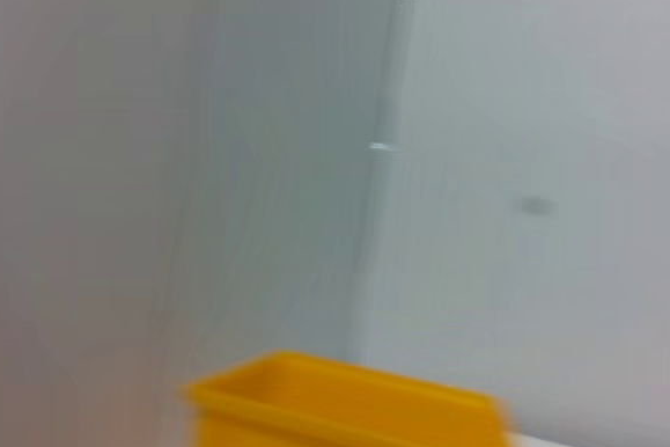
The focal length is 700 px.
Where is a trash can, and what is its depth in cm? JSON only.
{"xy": [346, 432], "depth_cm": 43.3}
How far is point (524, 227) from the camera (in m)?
0.852
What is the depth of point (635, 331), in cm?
80.5
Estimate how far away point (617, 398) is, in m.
0.816
